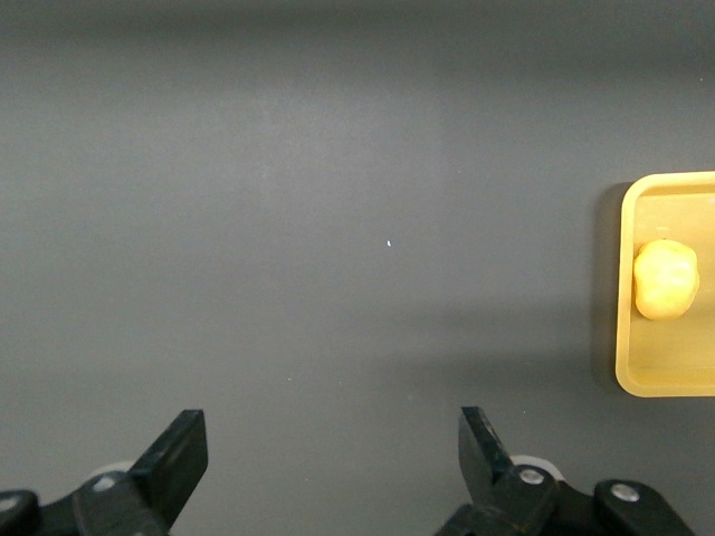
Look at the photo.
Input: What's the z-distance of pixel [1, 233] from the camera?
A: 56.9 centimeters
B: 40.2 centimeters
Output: A
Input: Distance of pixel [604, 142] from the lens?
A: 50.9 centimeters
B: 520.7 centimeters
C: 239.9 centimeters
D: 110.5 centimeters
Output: A
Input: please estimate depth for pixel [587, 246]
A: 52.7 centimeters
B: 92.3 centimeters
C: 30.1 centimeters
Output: A
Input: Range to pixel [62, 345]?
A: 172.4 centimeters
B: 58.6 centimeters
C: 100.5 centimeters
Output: B
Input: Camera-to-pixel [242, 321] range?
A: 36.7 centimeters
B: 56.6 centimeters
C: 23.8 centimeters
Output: B
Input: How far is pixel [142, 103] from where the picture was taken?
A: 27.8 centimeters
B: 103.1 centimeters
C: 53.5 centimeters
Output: C
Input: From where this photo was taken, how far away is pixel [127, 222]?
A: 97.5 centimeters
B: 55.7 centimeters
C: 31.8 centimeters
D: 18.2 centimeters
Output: B
